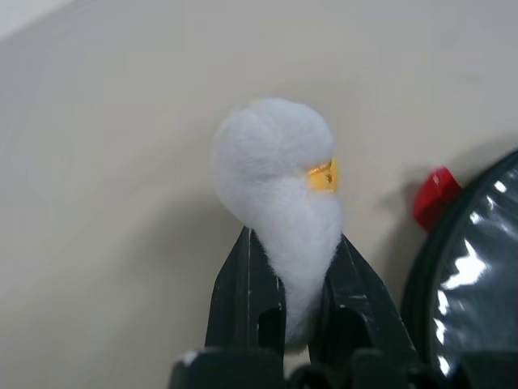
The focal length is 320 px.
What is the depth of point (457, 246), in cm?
12.8
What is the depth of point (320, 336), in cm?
6.9
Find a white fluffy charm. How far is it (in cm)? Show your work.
Location: (273, 164)
Endpoints: (266, 99), (297, 350)
Apparent span = √((297 - 266)² + (350 - 99)²) = 253 px
Real span ≈ 5.9 cm
Depth = focal length · real span / apparent span = 320 · 5.9 / 253 = 7.5 cm
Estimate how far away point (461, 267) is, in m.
0.125
